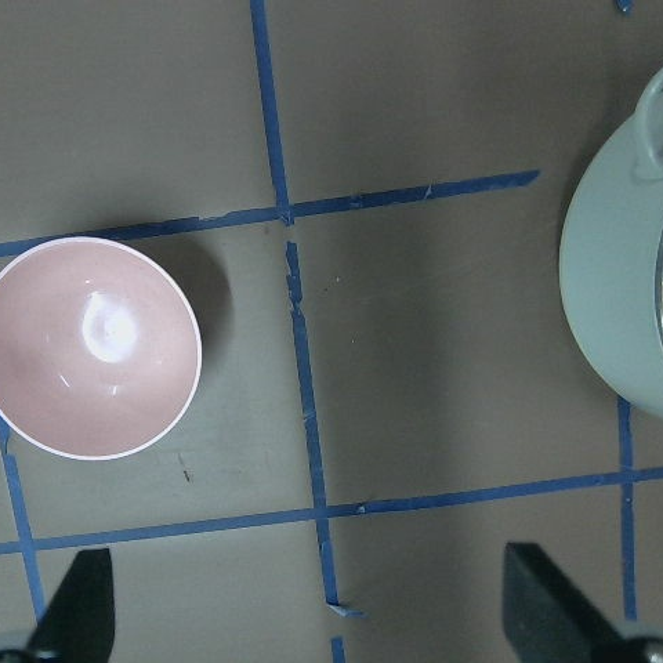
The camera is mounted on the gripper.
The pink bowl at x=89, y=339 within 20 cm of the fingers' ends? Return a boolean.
false
